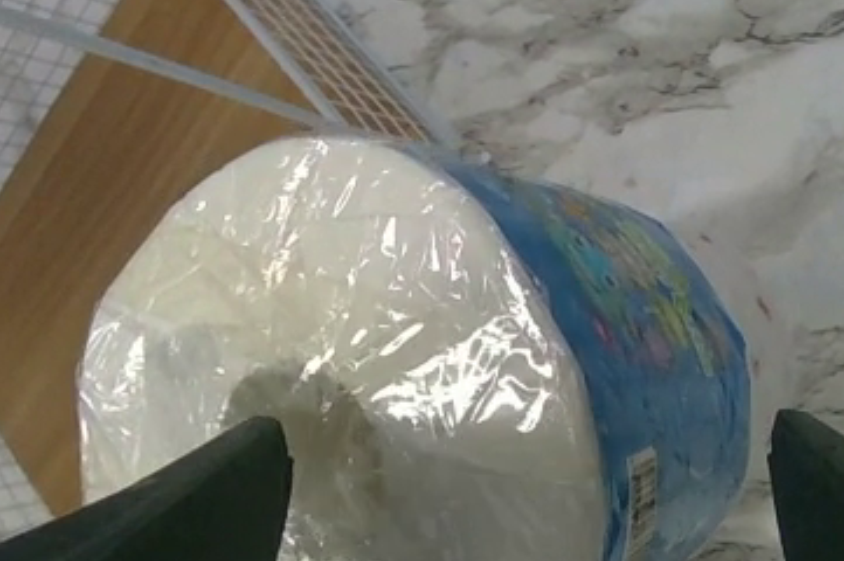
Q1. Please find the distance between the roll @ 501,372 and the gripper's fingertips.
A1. 1.5 cm

